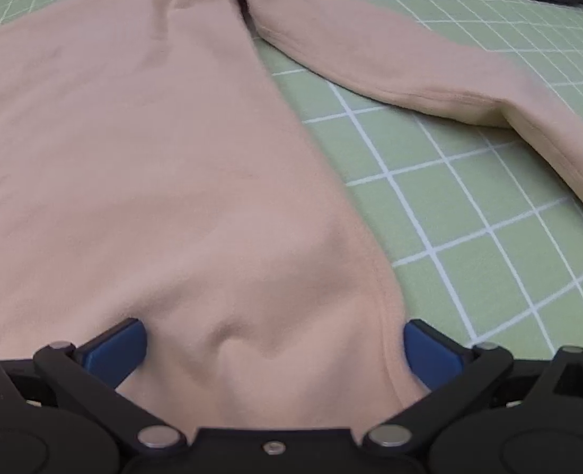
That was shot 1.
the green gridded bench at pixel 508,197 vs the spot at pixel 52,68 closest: the green gridded bench at pixel 508,197
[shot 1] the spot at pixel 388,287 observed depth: 15.9 cm
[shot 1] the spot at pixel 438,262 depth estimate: 17.2 cm
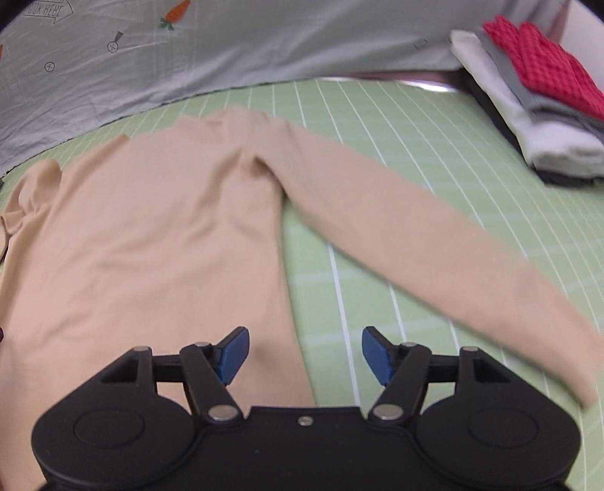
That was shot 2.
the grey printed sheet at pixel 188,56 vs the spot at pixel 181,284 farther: the grey printed sheet at pixel 188,56
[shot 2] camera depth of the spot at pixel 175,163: 28.7 cm
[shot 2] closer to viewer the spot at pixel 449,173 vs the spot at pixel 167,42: the spot at pixel 449,173
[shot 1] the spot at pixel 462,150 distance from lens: 20.8 cm
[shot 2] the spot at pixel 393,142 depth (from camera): 30.5 cm
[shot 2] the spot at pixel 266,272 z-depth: 20.3 cm
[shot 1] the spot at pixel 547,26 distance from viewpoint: 31.7 cm
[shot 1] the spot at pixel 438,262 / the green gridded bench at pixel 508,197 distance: 6.5 cm
